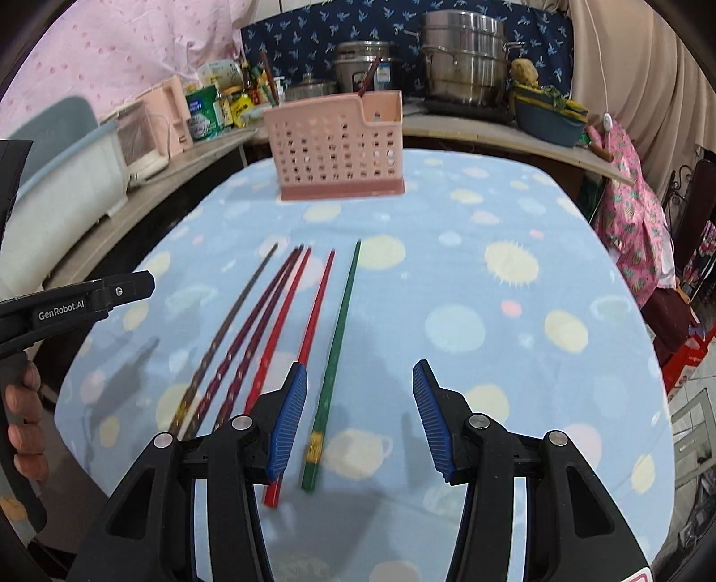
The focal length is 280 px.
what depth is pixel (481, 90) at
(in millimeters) About 575 mm
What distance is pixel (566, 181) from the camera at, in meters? About 0.589 m
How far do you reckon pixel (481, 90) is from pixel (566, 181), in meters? About 0.365 m
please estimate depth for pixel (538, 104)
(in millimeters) About 468 mm
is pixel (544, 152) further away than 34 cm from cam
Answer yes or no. Yes
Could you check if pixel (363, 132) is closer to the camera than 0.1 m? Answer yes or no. No
